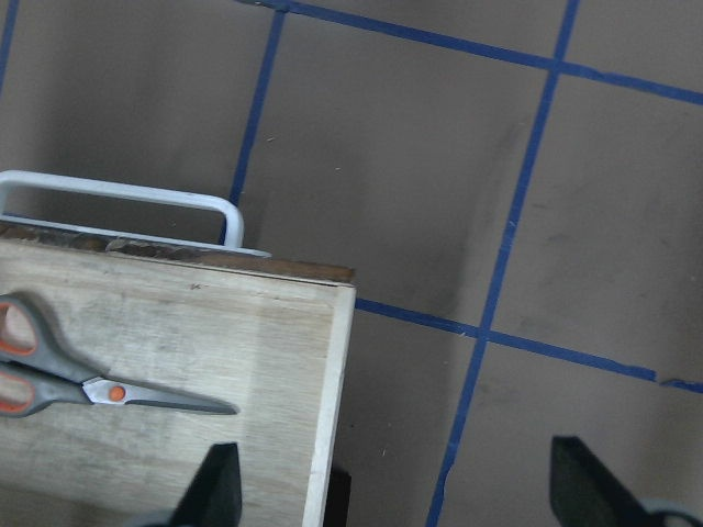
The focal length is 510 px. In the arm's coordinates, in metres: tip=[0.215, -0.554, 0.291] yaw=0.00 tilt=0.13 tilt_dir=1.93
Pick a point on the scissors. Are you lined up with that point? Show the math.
Scissors: pixel (40, 376)
Going straight down, the gripper lands at: (385, 334)
Error right in the image: about -0.234 m
Error up in the image: about -0.010 m
Image right, in the arm's axes = (cos(yaw), sin(yaw)) = (cos(0.00), sin(0.00)) = (1.000, 0.000)
Image up, in the arm's axes = (-sin(yaw), cos(yaw)) = (0.000, 1.000)
Move = error right * image right + error up * image up = -0.234 * (1.000, 0.000) + (-0.010) * (0.000, 1.000) = (-0.234, -0.010) m
Goal = tip + move = (0.215, -0.554) + (-0.234, -0.010) = (-0.019, -0.564) m
Length of the move = sqrt((-0.234)^2 + (-0.010)^2) = 0.234 m
Lined up (within 0.02 m)? 0.234 >= 0.02, so no
